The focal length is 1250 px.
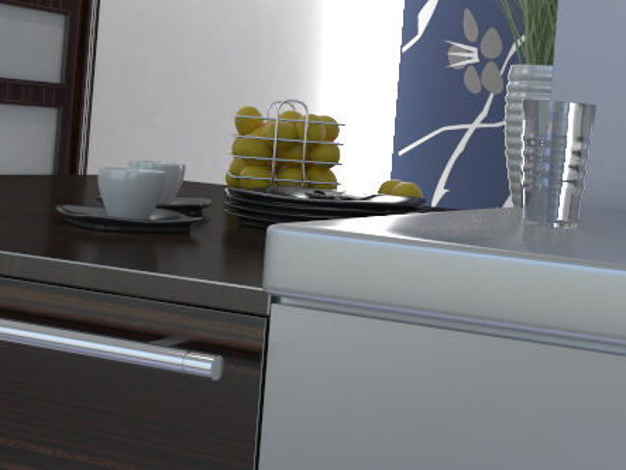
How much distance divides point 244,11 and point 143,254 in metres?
6.33

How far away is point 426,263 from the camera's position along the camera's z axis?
930mm

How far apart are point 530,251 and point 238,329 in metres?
0.26

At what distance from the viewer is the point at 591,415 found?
901 millimetres

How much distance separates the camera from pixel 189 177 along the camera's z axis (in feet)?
23.2

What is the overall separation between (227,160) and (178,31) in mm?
923

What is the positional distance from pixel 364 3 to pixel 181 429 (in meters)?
7.92

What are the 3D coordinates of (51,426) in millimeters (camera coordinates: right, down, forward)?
(-228, 166, 1132)

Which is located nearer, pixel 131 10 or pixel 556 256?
pixel 556 256

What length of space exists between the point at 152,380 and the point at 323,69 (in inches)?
290

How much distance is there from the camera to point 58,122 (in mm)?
6084

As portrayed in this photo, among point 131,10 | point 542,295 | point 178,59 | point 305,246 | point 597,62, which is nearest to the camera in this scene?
point 542,295

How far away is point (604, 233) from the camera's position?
1.14 meters

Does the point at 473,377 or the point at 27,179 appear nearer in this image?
the point at 473,377

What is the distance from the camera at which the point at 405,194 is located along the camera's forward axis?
81.5 inches

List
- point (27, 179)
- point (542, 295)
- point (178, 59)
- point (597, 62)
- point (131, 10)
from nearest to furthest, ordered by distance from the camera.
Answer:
point (542, 295), point (597, 62), point (27, 179), point (131, 10), point (178, 59)

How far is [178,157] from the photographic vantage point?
6.96m

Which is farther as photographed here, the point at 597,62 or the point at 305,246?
the point at 597,62

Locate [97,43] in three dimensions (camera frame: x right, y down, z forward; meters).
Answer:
(-1.07, -0.95, 6.22)

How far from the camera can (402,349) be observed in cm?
97

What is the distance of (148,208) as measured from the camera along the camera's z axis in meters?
1.46

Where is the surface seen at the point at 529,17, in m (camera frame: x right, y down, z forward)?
(0.32, -0.32, 1.79)

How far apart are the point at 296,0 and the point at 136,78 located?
1.74 meters
